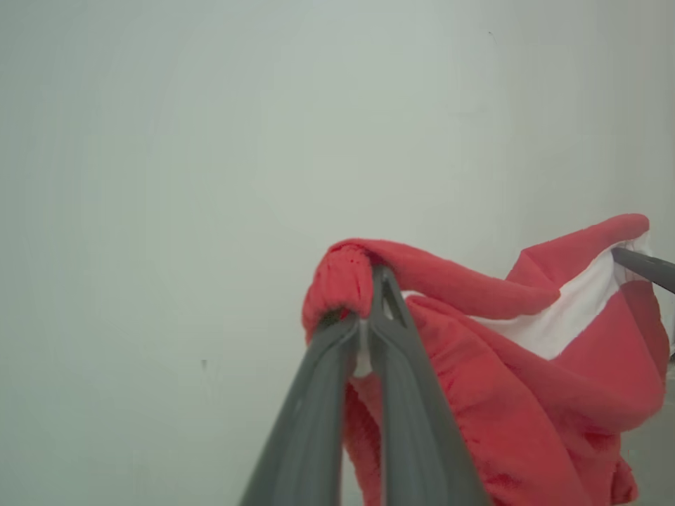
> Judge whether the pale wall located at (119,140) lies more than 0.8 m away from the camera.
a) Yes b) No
b
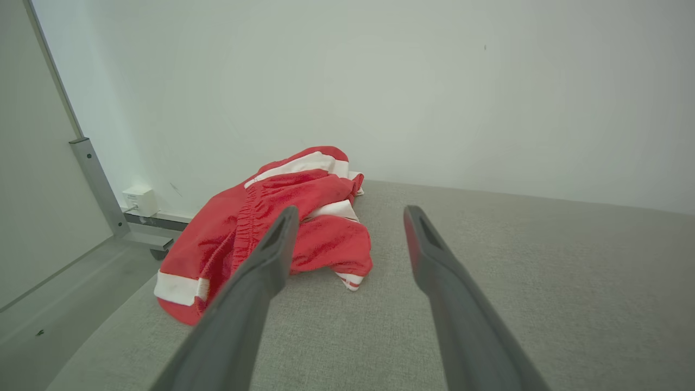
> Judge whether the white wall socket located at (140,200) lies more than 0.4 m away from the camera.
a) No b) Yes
b
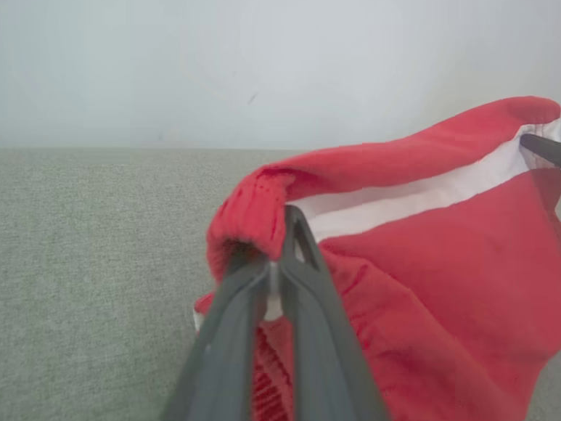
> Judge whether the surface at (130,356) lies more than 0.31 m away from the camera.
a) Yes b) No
b
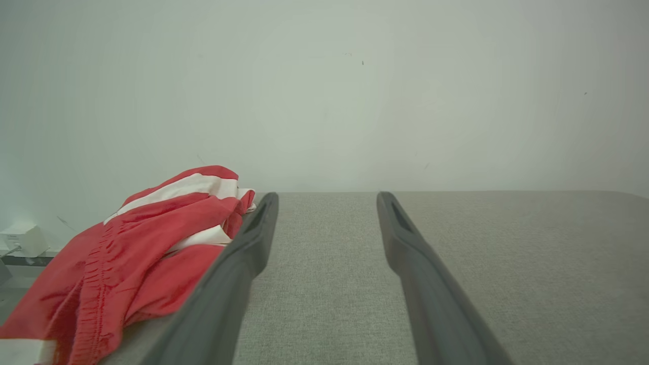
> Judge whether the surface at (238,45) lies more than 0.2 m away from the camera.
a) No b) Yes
b
